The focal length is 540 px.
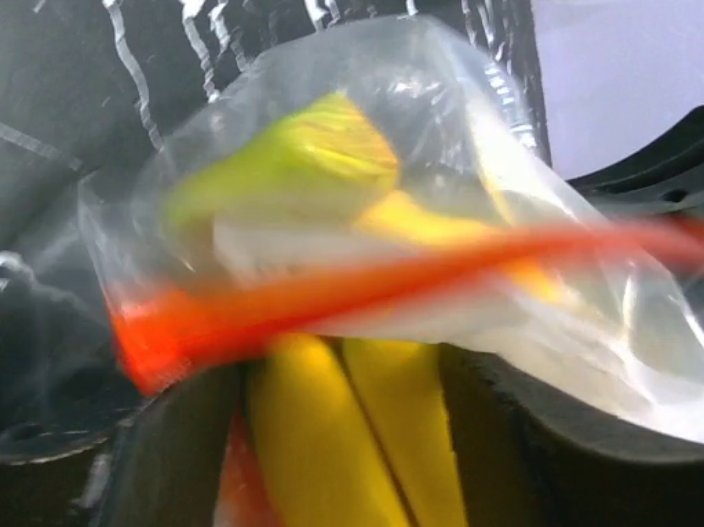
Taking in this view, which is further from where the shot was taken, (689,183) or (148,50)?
(689,183)

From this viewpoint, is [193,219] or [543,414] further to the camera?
[193,219]

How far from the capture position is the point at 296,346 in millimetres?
129

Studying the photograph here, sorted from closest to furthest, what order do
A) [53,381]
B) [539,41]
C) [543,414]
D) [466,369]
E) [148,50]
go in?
[543,414], [466,369], [53,381], [148,50], [539,41]

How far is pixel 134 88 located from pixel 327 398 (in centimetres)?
10.1

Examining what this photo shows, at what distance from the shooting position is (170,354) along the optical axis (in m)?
0.112

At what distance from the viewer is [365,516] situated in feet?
0.378

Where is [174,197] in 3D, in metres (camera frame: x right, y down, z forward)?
(-0.049, -0.018, 0.149)

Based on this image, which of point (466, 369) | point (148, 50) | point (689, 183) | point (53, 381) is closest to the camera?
point (466, 369)

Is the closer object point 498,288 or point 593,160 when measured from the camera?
point 498,288

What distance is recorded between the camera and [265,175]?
144mm

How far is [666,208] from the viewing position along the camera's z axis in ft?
0.587

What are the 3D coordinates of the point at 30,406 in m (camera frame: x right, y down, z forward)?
(-0.076, 0.034, 0.125)

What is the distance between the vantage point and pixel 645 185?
20.1 centimetres

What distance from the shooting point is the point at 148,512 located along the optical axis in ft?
0.242

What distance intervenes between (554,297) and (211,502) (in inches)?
3.73

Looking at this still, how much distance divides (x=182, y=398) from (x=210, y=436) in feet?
0.060

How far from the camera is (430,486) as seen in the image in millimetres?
118

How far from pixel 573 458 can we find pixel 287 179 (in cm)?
10.2

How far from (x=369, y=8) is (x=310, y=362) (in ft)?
0.626

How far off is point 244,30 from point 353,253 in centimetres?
10.1

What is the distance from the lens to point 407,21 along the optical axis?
0.278 meters

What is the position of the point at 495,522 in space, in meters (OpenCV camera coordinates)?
(0.022, 0.040, 0.082)
